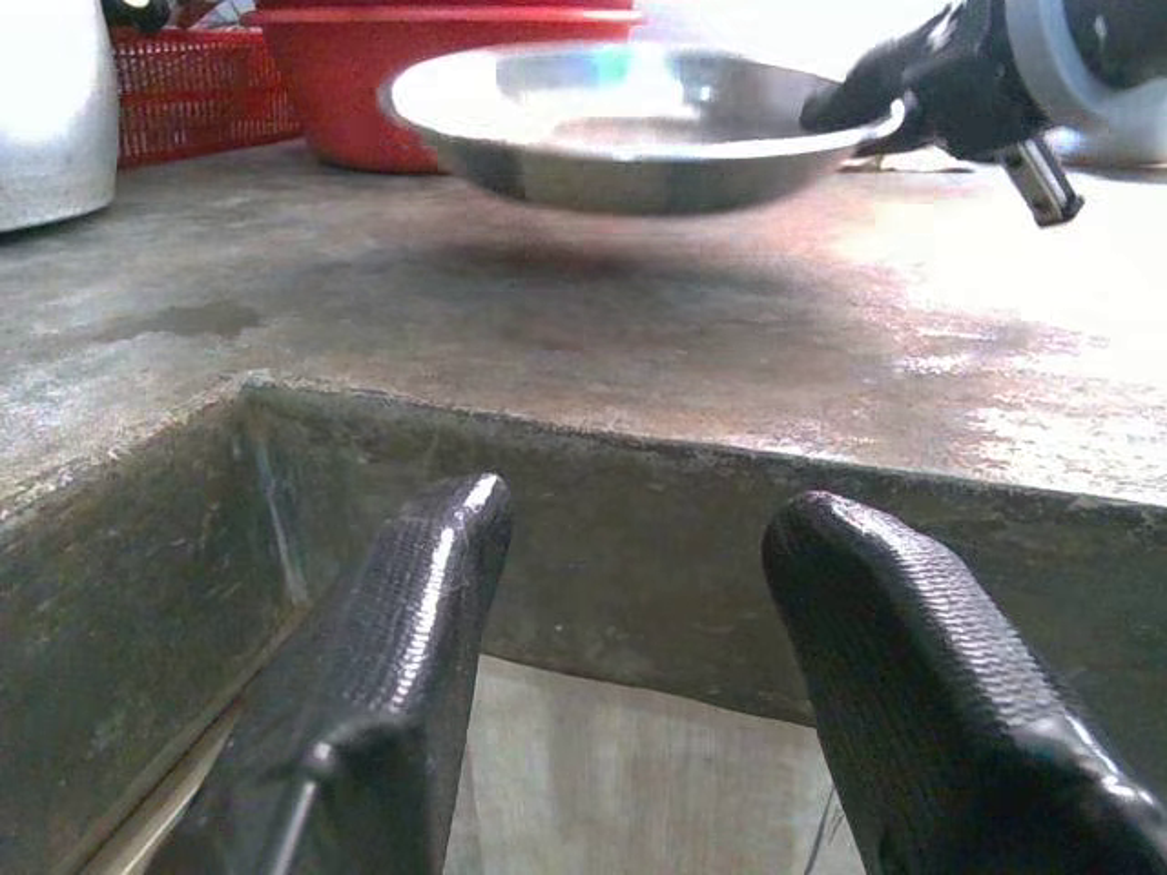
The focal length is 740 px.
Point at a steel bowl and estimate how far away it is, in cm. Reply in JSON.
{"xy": [633, 128], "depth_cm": 31.4}
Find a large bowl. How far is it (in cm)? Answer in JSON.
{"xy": [330, 44], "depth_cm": 42.1}
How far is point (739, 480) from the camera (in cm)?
15.7
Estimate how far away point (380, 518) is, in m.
0.191
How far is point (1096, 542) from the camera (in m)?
0.140
